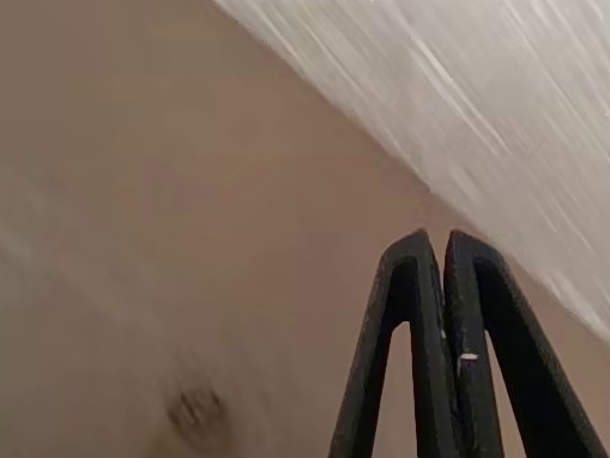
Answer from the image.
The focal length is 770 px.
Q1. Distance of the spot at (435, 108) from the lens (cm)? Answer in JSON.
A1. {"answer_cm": 19.7}

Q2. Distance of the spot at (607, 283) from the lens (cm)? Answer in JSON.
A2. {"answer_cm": 22.8}

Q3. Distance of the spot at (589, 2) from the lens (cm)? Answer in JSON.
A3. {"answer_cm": 17.6}

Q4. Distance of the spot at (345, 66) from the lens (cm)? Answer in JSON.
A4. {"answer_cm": 19.3}

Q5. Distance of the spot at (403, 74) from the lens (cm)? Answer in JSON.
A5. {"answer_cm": 19.3}

